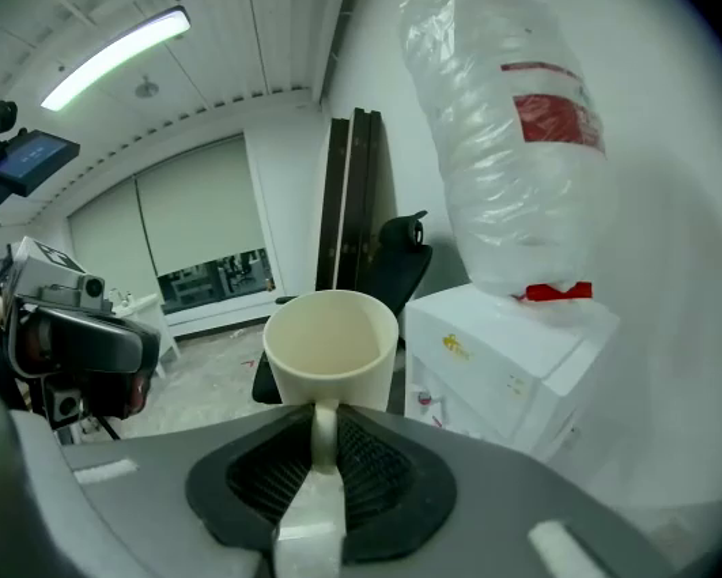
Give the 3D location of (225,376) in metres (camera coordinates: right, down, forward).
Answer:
(-1.215, 0.780, 1.499)

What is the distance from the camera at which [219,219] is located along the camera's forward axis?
2.18m

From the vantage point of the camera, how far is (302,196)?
230.1cm

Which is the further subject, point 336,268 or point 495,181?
point 336,268

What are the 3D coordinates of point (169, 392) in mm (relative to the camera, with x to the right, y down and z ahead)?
(-1745, 936, 1255)

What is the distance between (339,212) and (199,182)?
7.232 ft

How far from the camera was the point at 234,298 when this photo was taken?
2.40 metres

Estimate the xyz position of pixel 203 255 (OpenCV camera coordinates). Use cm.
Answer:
(-203.3, -48.9, 220.8)

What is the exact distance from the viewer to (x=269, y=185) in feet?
7.16

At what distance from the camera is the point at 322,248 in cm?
128.8

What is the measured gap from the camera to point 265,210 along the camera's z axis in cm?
223.3

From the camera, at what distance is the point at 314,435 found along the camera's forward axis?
0.09 m

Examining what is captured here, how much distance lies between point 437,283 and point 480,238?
0.81 metres

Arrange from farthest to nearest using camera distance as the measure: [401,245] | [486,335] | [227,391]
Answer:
[227,391]
[401,245]
[486,335]

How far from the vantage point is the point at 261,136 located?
2.02m

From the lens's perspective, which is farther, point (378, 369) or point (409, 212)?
point (409, 212)

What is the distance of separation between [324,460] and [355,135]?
1450mm

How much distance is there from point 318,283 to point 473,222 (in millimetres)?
1145

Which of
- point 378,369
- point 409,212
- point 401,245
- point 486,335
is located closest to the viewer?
point 378,369

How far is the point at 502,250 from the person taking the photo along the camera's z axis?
24.2cm

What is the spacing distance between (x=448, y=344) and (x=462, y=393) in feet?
0.24

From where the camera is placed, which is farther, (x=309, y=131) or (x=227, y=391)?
(x=309, y=131)

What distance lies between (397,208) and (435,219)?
0.37 meters
